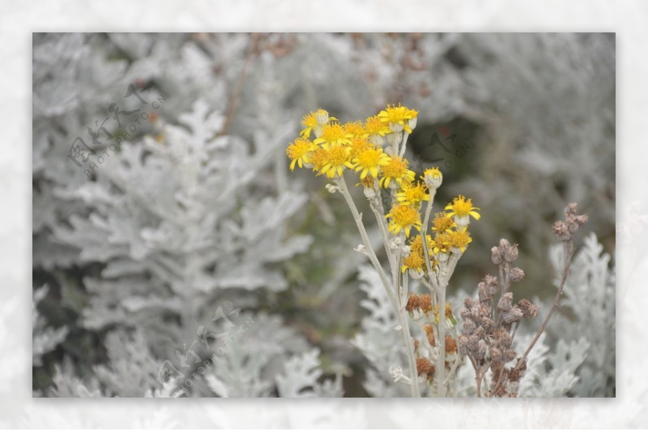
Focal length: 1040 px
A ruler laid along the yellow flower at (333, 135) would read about 0.027 meters.
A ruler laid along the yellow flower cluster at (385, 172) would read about 0.143 meters.
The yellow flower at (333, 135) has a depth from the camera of 0.729 meters.
